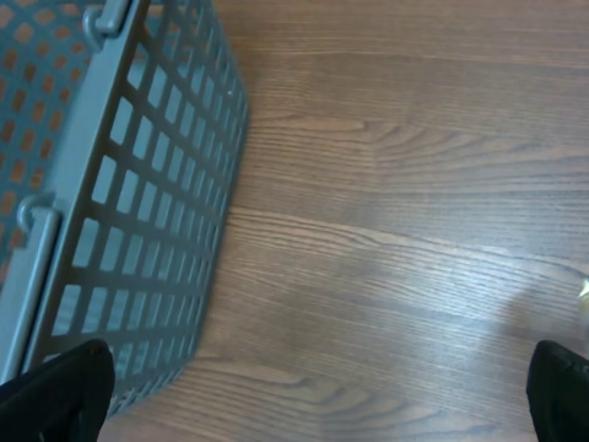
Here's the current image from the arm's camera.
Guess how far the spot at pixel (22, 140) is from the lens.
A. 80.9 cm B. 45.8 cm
B
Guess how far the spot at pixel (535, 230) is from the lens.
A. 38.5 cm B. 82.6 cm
A
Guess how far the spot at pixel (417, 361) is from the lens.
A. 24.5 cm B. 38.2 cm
B
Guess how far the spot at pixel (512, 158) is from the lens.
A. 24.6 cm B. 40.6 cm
B
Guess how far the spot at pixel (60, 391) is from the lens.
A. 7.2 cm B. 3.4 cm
A
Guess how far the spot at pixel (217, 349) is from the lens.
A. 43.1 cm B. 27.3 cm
A
